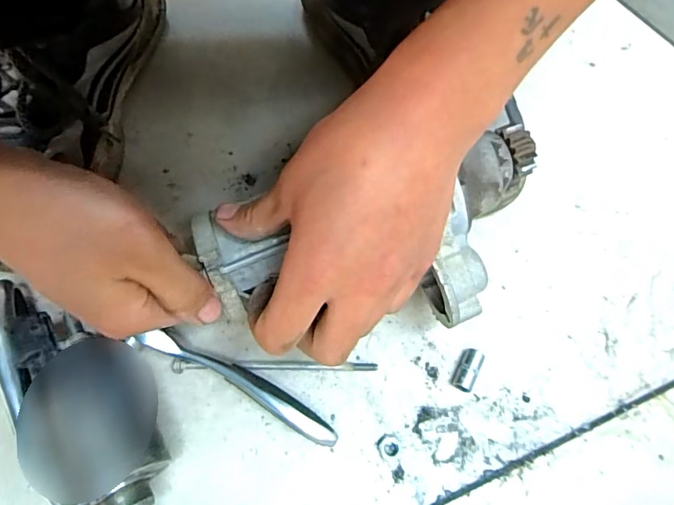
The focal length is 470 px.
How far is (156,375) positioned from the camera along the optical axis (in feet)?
0.96

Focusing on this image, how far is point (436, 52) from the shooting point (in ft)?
0.60

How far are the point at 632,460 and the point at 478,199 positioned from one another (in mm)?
180

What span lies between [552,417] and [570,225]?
0.14m

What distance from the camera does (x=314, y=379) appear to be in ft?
0.97

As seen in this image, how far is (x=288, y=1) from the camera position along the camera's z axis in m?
0.44

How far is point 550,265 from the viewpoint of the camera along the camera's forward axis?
1.084 feet

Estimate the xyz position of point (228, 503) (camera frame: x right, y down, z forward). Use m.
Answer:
(-0.061, 0.141, 0.263)

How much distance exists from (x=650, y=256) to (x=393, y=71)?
259 millimetres

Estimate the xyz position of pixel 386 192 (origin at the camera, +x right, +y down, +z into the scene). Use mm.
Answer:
(20, -24, 190)

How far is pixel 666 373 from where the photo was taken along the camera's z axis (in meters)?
0.30

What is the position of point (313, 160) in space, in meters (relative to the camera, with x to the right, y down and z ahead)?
(-0.010, -0.039, 0.202)

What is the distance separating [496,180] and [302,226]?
13.3cm

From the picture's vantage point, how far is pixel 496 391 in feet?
0.96

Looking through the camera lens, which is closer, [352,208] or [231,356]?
[352,208]

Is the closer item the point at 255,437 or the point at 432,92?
the point at 432,92

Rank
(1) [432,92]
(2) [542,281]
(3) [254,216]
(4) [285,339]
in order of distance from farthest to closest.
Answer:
1. (2) [542,281]
2. (3) [254,216]
3. (4) [285,339]
4. (1) [432,92]

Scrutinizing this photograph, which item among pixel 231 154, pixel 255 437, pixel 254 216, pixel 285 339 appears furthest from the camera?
pixel 231 154

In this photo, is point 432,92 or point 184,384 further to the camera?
point 184,384

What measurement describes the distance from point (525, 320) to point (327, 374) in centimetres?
13.7

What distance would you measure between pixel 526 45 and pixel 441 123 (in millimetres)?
47

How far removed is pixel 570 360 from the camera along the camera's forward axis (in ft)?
0.99

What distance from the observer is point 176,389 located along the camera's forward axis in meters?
0.29
